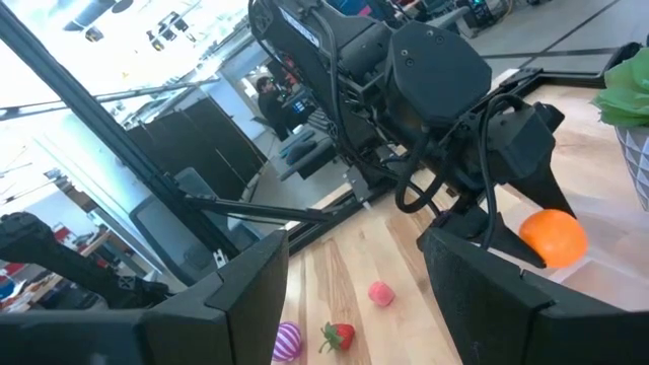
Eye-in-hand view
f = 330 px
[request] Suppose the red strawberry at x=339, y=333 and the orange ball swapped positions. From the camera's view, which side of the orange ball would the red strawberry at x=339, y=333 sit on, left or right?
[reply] right
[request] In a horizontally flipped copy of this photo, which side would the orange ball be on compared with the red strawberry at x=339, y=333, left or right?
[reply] left
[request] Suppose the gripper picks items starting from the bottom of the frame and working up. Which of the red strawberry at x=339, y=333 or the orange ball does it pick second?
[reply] the orange ball
